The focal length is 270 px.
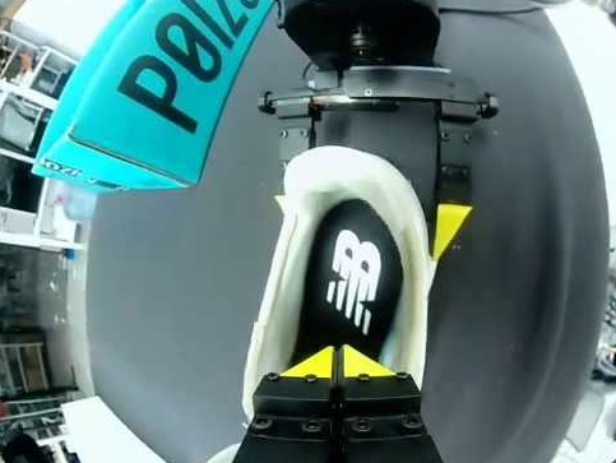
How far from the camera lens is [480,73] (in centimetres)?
17.8

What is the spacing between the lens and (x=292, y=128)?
0.162m

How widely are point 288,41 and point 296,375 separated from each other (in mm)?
333

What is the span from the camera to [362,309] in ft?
0.506

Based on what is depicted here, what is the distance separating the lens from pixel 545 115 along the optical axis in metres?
0.150

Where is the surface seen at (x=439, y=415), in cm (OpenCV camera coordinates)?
(9.6, 13.9, 15.1)

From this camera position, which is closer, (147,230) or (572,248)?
(572,248)

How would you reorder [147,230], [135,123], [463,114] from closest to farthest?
1. [463,114]
2. [135,123]
3. [147,230]

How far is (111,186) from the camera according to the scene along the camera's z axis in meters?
0.308

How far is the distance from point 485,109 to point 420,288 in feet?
0.358

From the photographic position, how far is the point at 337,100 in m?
0.149

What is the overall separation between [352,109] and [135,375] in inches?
16.15

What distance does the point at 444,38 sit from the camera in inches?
7.68

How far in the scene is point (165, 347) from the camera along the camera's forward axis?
0.261m

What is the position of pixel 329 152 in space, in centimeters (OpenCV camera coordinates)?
(0.7, -2.7, 8.9)

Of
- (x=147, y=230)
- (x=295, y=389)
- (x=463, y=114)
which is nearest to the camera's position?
(x=295, y=389)

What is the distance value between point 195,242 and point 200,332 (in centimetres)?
9.0

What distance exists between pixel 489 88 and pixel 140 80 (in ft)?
0.998

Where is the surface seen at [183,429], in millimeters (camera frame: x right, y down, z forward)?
(-165, 238, 241)

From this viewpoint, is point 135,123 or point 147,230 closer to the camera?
point 135,123

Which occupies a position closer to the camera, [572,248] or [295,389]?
[295,389]

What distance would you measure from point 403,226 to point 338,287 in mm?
73

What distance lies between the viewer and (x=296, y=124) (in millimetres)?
161
